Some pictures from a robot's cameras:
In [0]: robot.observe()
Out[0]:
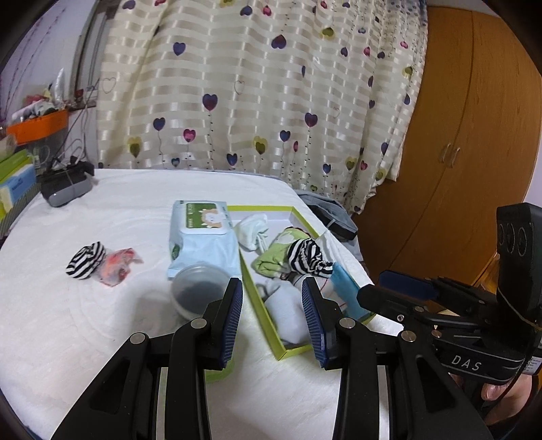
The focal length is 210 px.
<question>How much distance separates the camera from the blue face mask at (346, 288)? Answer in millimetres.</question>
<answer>252</answer>
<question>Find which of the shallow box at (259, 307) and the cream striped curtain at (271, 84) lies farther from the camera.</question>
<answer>cream striped curtain</answer>
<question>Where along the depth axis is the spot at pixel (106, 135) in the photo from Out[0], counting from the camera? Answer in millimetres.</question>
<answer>445</answer>
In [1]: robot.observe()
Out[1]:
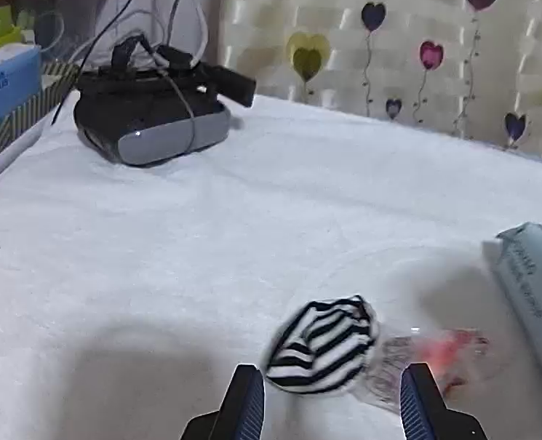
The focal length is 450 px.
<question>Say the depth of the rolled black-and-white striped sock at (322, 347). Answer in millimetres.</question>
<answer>215</answer>
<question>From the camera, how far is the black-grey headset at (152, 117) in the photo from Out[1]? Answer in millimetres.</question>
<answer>367</answer>
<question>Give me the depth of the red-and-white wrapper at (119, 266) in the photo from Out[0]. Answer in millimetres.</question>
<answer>217</answer>
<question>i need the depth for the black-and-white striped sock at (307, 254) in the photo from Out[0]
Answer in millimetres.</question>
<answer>268</answer>
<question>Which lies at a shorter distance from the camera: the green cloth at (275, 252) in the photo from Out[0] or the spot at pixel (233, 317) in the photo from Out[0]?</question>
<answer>spot at pixel (233, 317) in the photo from Out[0]</answer>
